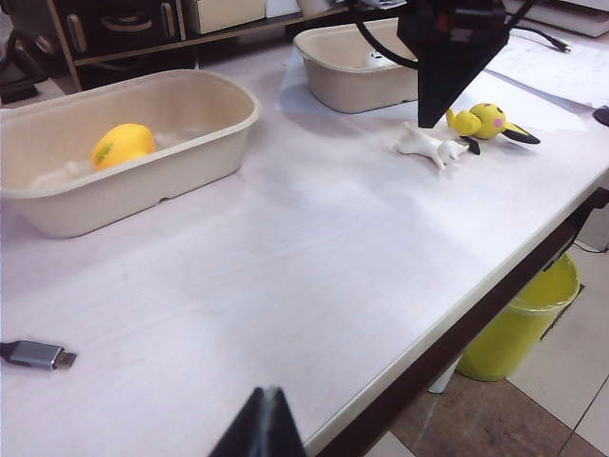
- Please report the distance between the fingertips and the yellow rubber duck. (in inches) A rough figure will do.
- 10 inches
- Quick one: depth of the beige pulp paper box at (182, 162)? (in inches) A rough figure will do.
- 11 inches
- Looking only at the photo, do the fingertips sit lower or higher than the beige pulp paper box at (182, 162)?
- Lower
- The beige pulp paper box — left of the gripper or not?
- Yes
